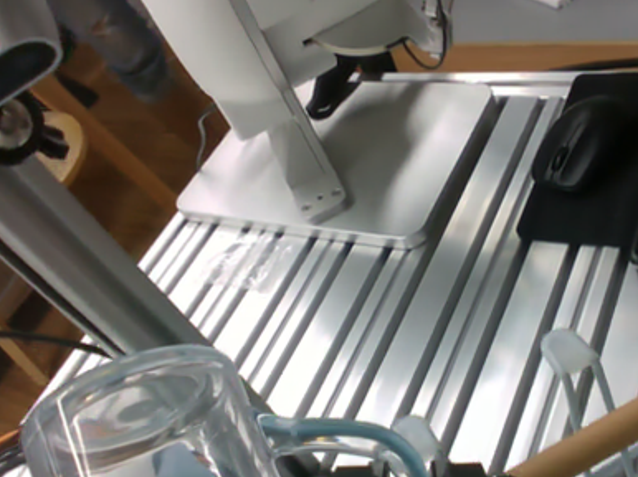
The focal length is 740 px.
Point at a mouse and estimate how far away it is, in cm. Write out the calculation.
Position in the image: (584, 147)
Edge pixels: (551, 186), (620, 101)
Size in pixels = √((620 − 551)² + (186 − 101)²) = 109 px
Actual size ≈ 9.5 cm
Depth = focal length × actual size / size in pixels = 740 × 9.5 / 109 = 64.5 cm
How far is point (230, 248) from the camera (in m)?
0.705
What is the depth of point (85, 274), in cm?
31.0
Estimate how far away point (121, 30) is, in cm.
136.9
